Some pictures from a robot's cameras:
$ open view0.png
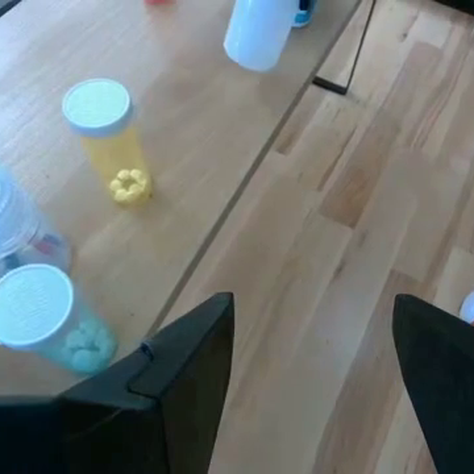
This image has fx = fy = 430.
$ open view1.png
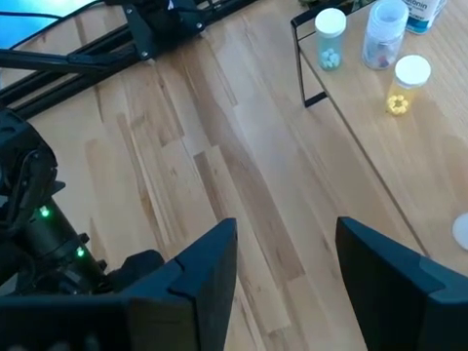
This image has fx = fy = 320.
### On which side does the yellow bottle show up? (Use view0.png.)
Left.

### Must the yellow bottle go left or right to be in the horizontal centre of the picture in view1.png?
Left.

